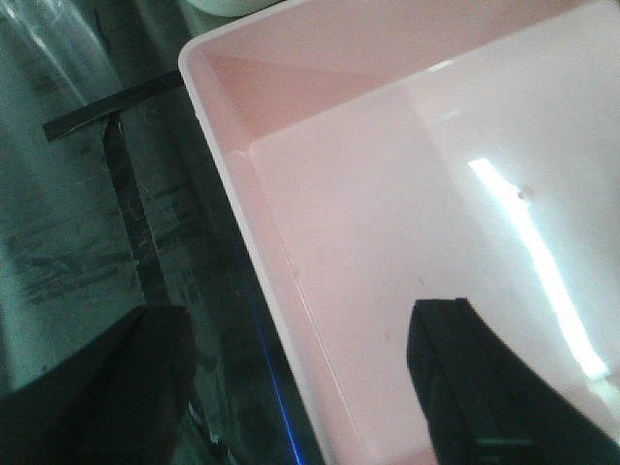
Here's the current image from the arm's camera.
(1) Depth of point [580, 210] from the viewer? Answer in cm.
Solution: 28.4 cm
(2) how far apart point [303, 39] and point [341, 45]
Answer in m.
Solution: 0.026 m
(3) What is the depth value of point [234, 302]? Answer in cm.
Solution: 29.7 cm
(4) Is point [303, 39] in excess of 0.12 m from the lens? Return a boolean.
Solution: True
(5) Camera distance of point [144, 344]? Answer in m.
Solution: 0.095 m
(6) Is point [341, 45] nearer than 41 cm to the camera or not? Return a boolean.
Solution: True
